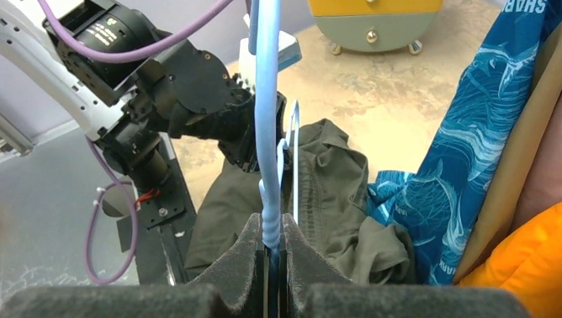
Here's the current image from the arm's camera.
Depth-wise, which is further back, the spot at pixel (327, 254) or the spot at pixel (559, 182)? The spot at pixel (327, 254), by depth.
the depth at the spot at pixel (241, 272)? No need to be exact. It's 8 cm away.
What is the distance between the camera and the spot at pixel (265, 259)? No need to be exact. The camera is 10 cm from the spot at pixel (265, 259).
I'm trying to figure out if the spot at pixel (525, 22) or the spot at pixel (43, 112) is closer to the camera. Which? The spot at pixel (525, 22), I think.
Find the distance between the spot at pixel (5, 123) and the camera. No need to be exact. Estimated at 73 cm.
